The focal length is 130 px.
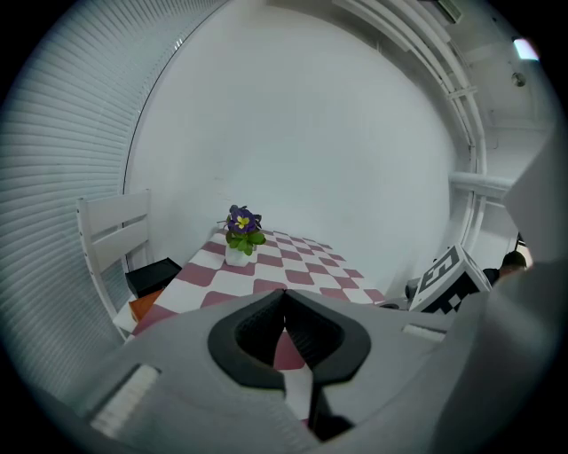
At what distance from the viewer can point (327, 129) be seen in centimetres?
63.4

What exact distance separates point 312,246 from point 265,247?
0.945ft

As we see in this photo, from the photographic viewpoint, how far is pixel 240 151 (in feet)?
1.987

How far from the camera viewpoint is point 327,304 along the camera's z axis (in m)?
0.079

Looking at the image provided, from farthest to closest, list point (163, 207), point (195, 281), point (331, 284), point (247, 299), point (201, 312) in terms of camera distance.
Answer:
1. point (163, 207)
2. point (331, 284)
3. point (195, 281)
4. point (247, 299)
5. point (201, 312)

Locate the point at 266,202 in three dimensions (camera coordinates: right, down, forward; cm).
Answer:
(-9.0, -12.9, 70.8)

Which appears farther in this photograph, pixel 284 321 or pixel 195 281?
pixel 195 281

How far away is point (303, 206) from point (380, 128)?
77.7cm

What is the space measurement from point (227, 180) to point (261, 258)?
46.3 centimetres

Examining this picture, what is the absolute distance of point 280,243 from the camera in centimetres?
59.2

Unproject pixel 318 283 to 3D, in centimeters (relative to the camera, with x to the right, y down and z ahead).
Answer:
(9.9, 16.3, 36.0)

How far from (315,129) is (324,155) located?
0.151 m

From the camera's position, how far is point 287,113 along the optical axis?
0.577 m

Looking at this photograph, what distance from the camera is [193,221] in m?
0.663

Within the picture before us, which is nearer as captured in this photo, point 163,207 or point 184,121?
point 184,121

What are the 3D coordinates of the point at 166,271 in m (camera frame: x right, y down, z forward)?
(-0.576, 0.224, 0.518)

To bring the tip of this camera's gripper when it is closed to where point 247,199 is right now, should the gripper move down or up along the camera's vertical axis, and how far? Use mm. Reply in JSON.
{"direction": "up", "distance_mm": 194}

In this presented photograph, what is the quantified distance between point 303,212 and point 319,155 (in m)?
0.334

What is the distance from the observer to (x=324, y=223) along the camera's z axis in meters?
0.799

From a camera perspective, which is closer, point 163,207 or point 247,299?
point 247,299

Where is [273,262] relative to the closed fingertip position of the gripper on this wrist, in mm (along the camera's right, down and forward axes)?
(-38, 58, 300)

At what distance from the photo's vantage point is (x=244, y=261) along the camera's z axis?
1.046ft

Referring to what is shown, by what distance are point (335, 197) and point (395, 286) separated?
1.354m

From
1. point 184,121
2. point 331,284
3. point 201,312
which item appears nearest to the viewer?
point 201,312

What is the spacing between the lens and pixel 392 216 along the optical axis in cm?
89.1

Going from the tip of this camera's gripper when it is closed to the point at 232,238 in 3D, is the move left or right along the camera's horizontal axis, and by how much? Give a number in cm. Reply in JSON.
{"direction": "left", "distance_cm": 11.9}

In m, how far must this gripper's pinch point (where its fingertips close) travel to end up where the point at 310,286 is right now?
0.257
